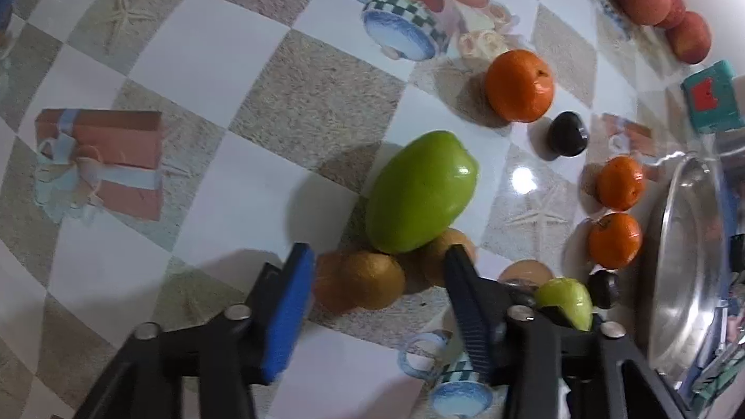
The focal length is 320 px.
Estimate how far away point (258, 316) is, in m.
0.07
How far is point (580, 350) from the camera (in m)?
0.06
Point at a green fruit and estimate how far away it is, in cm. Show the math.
Position in the image: (424, 188)
Endpoints: (369, 240), (465, 150)
Apparent span = sqrt((465 - 369)^2 + (240 - 150)^2) = 132 px
Physical span: about 5.1 cm
Distance from the camera = focal length * physical span / apparent span = 320 * 5.1 / 132 = 12.4 cm
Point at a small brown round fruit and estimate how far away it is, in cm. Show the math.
Position in the image: (374, 278)
Endpoints: (343, 280), (405, 280)
Apparent span = 405 - 343 = 62 px
Physical span: about 2.4 cm
Distance from the camera = focal length * physical span / apparent span = 320 * 2.4 / 62 = 12.4 cm
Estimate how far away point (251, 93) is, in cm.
13.8
